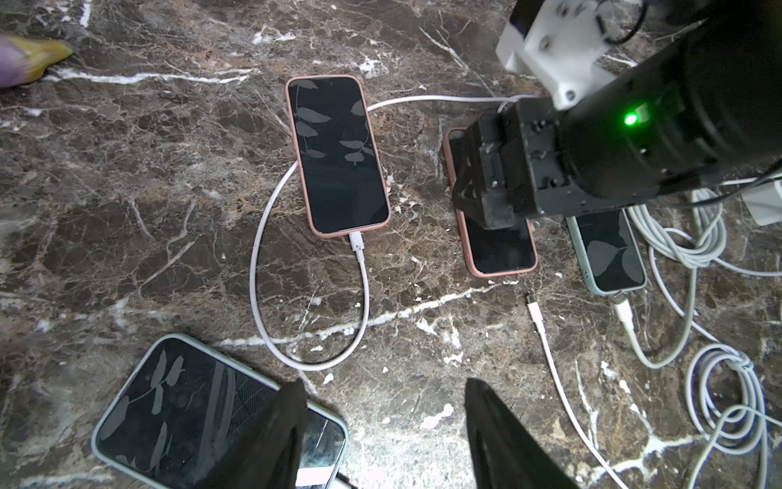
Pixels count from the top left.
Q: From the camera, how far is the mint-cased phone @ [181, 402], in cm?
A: 18.3
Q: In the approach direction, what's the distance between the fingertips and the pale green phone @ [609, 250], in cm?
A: 19.3
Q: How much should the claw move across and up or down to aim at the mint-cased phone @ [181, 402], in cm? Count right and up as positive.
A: [-13.5, -8.7]
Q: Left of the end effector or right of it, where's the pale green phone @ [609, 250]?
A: right
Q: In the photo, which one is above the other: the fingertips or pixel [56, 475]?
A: the fingertips
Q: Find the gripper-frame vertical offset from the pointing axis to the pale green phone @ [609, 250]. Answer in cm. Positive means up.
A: -5.6
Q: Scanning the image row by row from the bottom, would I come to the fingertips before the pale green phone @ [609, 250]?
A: yes
